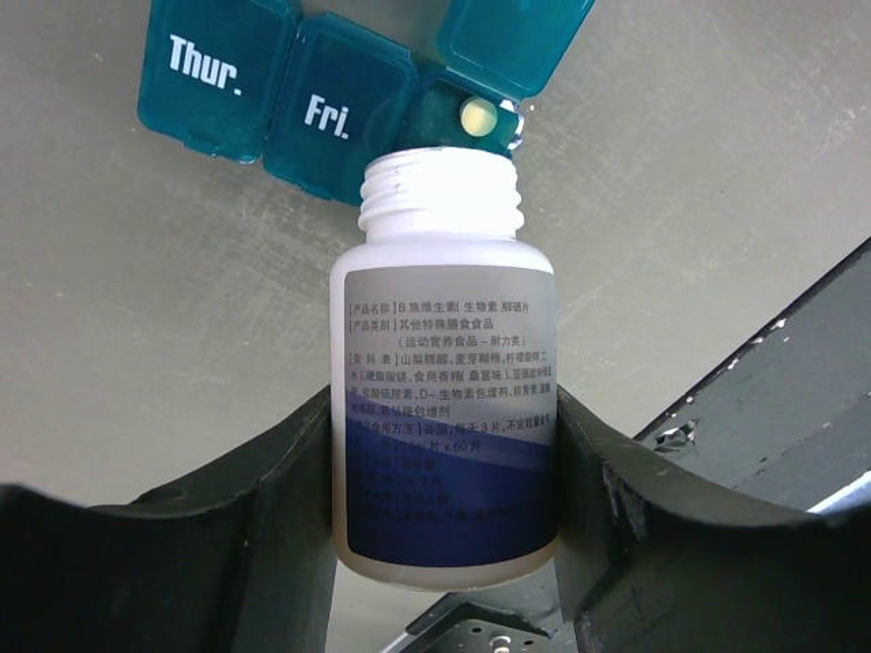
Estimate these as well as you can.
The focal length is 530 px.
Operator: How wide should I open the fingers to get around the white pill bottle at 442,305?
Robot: 4.6 cm
